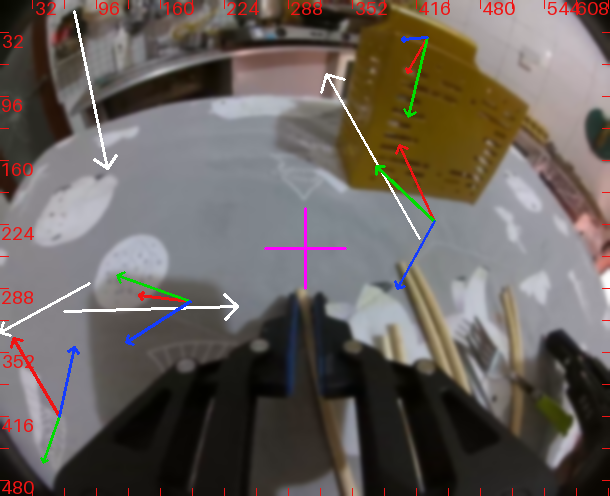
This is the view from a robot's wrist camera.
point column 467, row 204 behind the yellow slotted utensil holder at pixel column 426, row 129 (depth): 5.7 cm
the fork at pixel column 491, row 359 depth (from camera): 10.9 cm
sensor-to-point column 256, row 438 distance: 8.2 cm
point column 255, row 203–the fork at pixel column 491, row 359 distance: 20.5 cm
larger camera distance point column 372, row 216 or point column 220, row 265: Point column 372, row 216
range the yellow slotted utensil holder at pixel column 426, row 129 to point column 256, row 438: 22.0 cm
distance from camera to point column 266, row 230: 15.3 cm
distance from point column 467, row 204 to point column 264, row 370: 24.1 cm
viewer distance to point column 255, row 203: 16.5 cm
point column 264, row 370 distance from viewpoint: 6.4 cm
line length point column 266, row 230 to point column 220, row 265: 3.8 cm
